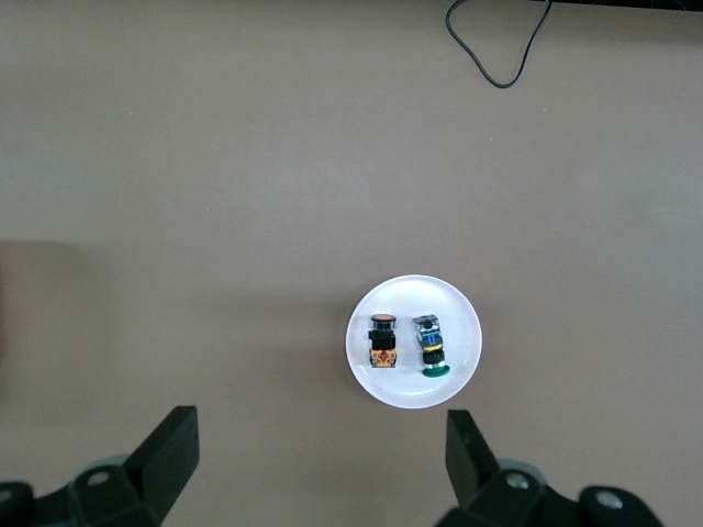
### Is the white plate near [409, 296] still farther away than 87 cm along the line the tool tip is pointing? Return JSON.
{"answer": false}

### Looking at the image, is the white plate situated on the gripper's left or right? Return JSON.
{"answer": "right"}

